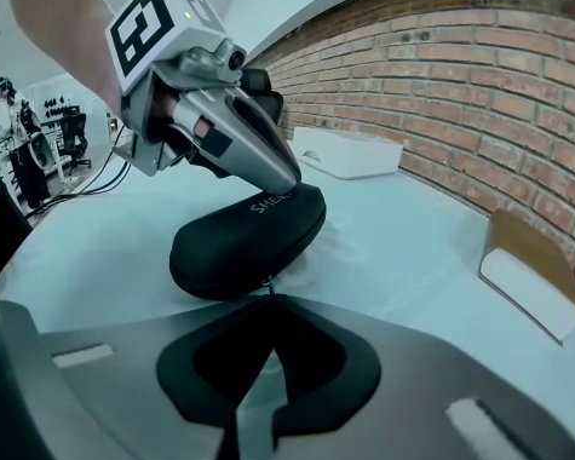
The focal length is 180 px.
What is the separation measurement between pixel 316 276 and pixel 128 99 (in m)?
0.208

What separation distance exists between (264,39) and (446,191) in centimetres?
146.4

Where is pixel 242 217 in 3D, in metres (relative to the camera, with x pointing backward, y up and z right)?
(-0.128, 0.009, -0.032)

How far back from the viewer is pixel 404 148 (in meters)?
0.496

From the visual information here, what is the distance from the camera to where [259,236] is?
0.394 feet

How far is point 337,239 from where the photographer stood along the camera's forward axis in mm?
207

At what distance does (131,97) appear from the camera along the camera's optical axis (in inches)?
3.33

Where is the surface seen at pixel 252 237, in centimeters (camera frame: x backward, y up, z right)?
(-11.7, -0.5, -2.3)

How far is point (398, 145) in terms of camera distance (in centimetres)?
41.7

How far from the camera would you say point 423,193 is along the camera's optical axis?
0.366 m

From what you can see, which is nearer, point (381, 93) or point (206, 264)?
point (206, 264)

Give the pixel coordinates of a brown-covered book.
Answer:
[532,266]

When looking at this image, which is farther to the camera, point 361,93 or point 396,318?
point 361,93

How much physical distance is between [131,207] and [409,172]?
69.2cm

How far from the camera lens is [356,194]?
1.040 ft

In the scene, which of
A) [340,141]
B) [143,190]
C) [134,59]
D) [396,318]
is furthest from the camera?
[340,141]

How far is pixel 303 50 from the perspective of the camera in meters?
0.762

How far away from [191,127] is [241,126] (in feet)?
0.120
